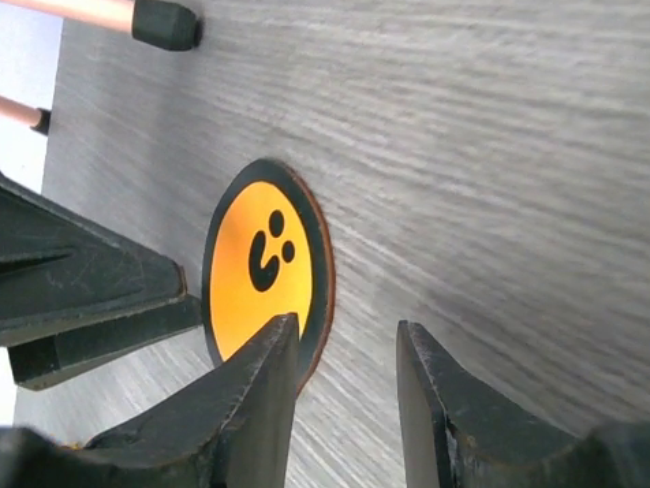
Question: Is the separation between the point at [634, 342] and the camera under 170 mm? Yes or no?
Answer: Yes

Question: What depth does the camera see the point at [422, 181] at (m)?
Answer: Somewhere near 0.161 m.

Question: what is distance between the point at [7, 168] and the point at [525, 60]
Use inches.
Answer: The distance is about 18.1 in.

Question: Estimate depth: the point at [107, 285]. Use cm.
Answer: Roughly 19.6 cm.

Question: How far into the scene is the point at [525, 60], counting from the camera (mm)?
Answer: It's roughly 138 mm from the lens.

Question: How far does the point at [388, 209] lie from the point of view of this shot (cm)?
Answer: I'd say 17.0 cm.

